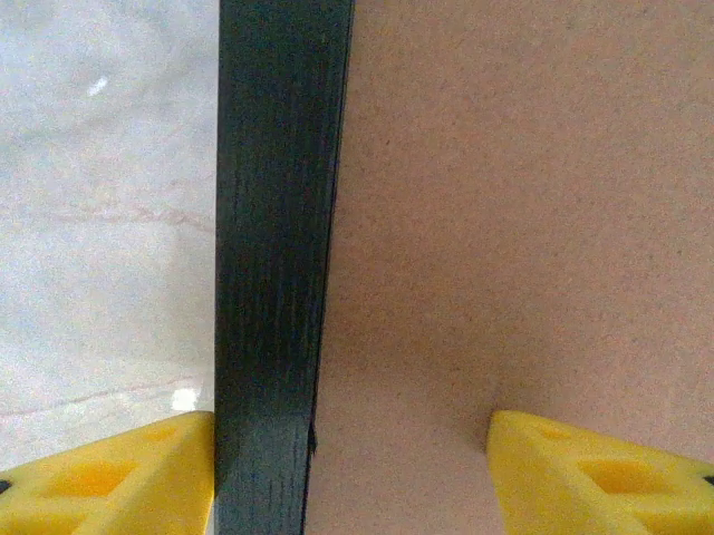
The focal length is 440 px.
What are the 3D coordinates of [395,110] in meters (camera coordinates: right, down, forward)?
(0.009, -0.032, 0.089)

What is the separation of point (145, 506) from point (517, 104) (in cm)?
9.6

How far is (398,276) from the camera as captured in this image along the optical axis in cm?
9.8

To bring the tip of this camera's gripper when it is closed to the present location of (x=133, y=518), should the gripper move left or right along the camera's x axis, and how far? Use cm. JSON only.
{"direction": "left", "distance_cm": 3.0}

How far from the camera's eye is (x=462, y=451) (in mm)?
108

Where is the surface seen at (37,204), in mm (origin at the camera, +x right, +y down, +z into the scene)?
(-66, -14, 91)

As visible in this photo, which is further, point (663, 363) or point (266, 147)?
point (663, 363)

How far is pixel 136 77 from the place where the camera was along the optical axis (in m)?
0.085

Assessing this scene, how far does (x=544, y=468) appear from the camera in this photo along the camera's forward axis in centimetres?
6.8

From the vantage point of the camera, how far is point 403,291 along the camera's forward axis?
0.325ft

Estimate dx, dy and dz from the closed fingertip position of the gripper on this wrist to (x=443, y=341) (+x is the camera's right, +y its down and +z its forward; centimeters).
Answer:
(2.1, -1.8, 0.9)

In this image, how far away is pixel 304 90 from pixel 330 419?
0.244ft

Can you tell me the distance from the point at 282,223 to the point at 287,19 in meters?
0.032

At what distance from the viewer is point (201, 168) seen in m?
0.091

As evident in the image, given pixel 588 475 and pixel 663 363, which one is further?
pixel 663 363

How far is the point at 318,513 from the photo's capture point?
11.3cm

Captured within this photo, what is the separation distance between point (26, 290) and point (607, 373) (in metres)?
0.135

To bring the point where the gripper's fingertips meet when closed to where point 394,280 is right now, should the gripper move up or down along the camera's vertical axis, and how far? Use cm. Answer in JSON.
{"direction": "up", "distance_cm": 3.3}

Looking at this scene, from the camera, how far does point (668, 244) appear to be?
95mm

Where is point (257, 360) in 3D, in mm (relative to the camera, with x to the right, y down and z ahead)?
(-17, 17, 81)

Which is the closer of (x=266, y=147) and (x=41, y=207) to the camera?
(x=266, y=147)

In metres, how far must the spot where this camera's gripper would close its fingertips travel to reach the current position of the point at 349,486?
0.028

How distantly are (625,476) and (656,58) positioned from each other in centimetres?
7.8

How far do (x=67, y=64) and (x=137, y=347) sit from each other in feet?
0.202

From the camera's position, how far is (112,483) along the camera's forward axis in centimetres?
7.1
